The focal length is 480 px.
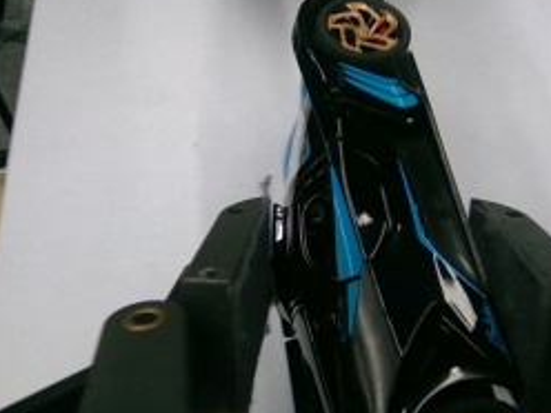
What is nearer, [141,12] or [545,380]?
[545,380]

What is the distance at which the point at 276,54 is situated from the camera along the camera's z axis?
0.197 m

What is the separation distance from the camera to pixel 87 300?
15.4 centimetres

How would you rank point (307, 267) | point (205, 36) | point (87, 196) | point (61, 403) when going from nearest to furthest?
point (61, 403), point (307, 267), point (87, 196), point (205, 36)

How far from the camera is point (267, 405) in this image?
13.4 cm

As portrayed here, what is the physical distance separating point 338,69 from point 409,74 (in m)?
0.014

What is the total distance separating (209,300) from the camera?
7.2 centimetres

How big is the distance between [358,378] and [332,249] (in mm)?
22

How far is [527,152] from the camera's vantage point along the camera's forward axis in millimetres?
165

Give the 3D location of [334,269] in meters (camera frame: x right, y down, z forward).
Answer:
(0.011, 0.011, 0.086)

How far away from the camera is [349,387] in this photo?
0.078 m

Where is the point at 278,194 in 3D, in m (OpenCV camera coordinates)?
(0.002, -0.004, 0.165)

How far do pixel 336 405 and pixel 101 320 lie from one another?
94mm

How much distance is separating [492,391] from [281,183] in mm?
108

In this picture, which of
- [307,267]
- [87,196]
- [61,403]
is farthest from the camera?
[87,196]

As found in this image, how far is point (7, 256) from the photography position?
164mm

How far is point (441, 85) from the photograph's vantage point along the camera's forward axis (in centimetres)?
18.2

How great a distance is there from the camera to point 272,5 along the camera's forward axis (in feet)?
0.693

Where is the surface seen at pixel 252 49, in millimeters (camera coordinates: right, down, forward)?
(-9, -64, 199)

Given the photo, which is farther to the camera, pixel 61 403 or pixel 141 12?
pixel 141 12

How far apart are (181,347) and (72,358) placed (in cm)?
9.9

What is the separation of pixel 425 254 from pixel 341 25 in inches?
1.91

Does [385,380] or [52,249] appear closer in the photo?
[385,380]
